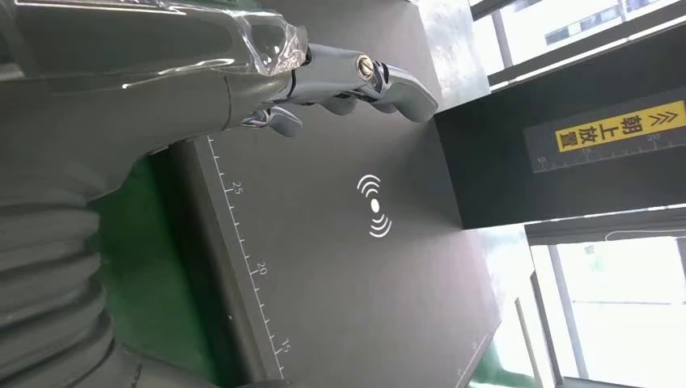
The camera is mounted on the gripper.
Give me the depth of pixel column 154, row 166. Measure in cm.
19.1cm

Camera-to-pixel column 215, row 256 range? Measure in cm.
19.1cm

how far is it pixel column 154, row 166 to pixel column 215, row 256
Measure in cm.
6.0cm

